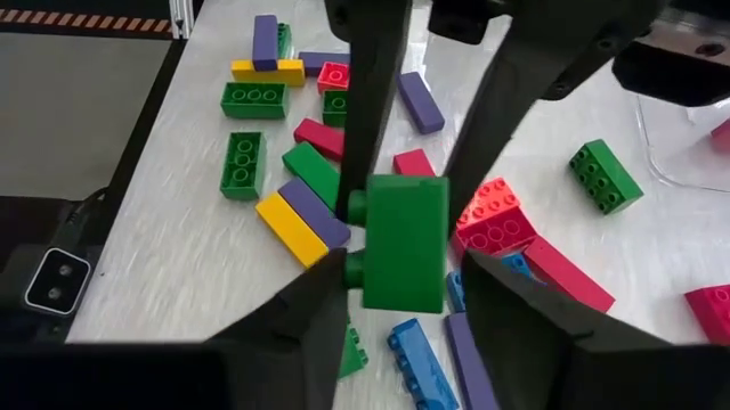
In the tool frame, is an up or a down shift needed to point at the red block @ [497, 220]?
down

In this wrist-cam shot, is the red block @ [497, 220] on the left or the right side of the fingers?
right

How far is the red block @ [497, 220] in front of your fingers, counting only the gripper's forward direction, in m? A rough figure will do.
0.20

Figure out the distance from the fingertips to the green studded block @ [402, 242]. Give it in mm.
19

